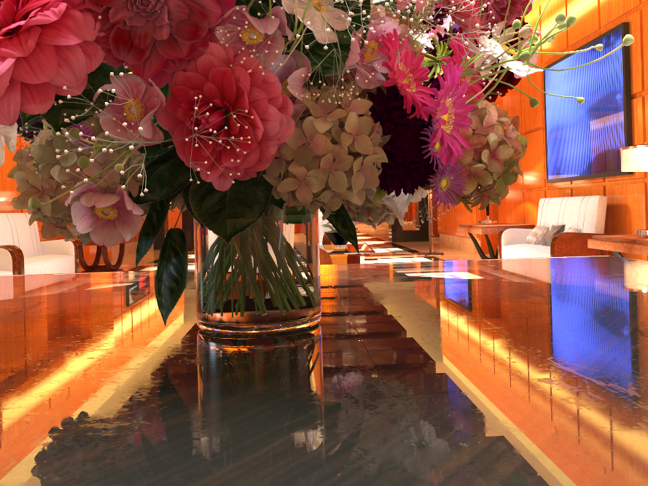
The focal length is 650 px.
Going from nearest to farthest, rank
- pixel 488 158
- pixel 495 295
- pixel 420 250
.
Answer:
1. pixel 488 158
2. pixel 495 295
3. pixel 420 250

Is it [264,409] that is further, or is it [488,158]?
[488,158]

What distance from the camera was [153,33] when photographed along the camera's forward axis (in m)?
0.49

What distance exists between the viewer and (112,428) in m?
0.40

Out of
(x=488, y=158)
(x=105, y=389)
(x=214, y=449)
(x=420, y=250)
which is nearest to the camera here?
(x=214, y=449)

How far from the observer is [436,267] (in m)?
1.38

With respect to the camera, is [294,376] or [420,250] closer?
[294,376]

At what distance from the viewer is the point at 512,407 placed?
42 cm

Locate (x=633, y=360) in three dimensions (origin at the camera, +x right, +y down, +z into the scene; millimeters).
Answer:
(253, 96, 529)

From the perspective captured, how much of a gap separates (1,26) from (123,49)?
0.28 feet

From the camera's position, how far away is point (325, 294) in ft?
3.28

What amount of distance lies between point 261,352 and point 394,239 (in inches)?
621

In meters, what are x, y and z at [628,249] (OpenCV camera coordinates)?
(2.16, 0.05, 4.55)

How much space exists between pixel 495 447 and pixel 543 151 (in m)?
8.48

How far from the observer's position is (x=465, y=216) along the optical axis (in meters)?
12.2

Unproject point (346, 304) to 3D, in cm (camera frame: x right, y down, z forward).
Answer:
(3, 8, 88)

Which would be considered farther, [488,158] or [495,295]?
[495,295]

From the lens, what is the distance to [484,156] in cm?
63

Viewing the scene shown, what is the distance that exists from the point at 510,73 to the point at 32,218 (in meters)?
0.53

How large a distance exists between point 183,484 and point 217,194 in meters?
0.29

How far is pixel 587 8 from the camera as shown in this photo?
684 cm

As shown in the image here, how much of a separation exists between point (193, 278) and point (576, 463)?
3.41 feet

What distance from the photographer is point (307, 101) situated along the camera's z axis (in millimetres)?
529
